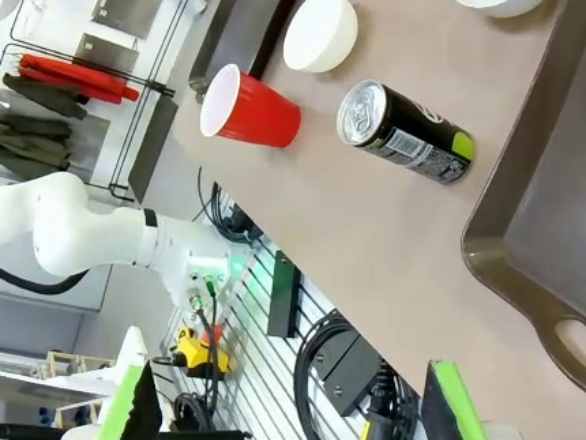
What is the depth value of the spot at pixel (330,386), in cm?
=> 67.4 centimeters
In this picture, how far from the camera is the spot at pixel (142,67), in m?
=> 3.371 meters
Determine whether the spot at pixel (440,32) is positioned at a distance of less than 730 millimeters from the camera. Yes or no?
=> Yes
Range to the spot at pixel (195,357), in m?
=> 0.894 meters
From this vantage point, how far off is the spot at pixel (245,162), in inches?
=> 29.1 inches
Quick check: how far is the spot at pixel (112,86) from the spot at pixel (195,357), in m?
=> 2.876 meters
